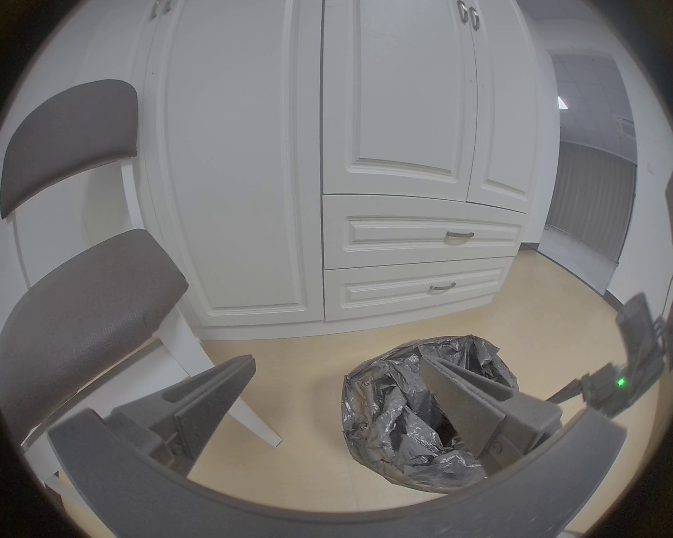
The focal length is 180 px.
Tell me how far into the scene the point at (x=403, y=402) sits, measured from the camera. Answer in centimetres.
19.1 cm
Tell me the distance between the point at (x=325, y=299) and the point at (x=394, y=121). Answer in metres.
0.468 m
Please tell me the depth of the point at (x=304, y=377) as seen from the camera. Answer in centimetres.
45.8 cm
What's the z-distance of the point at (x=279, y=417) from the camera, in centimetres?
35.7 cm
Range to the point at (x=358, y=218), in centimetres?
40.4 cm
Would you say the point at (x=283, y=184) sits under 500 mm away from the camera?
Yes
